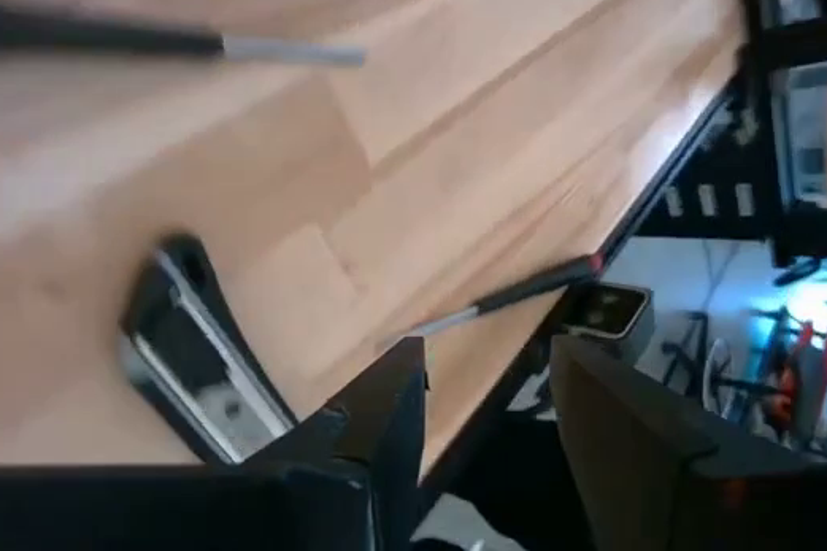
To give the grey utility knife located at x=188, y=375 more sideways clearance from the thin screwdriver located at x=507, y=291, which way should the grey utility knife located at x=188, y=375 be slid in the image, left or right?
=> left
If an ultrasonic sensor beside the lens pinged both, which echo would return first: the grey utility knife located at x=188, y=375 or the thin screwdriver located at x=507, y=291?
=> the grey utility knife
Would `dist(the thin screwdriver located at x=507, y=291) < dist(the grey utility knife located at x=188, y=375)` evaluate to true, with dist measured from the camera?
=> no
If this image were mirrored top-to-bottom, would the thin screwdriver located at x=507, y=291 then be to the left or right of the grey utility knife located at x=188, y=375?
=> right
